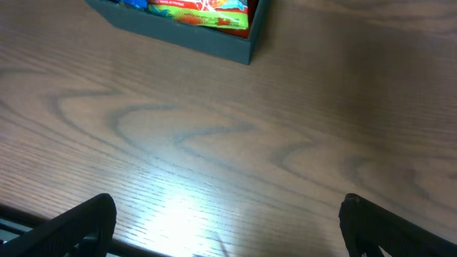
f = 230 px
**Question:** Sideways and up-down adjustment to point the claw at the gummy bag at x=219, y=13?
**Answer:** 0.8 centimeters to the left, 7.9 centimeters up

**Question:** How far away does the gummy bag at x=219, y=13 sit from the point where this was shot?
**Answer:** 23.4 centimeters

